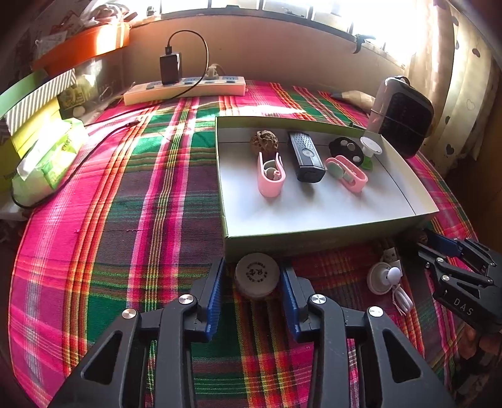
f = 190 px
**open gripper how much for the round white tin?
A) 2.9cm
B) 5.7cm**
A)

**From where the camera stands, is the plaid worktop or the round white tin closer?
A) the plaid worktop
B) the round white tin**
B)

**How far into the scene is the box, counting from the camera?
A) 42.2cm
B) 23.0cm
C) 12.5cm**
C)

